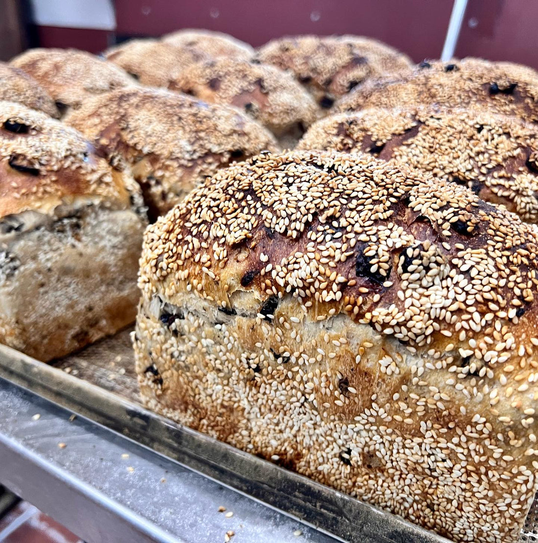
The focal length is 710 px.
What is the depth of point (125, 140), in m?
0.568
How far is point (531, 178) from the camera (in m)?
0.489
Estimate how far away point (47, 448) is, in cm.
44.7
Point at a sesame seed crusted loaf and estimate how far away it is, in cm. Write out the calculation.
Location: (169, 139)
Opposite edges: (65, 121), (273, 148)
Apparent size = √((273 - 65)² + (148 - 121)²) = 210 px
True size ≈ 17.0 cm
Distance = focal length × true size / apparent size = 710 × 17.0 / 210 = 57.5 cm
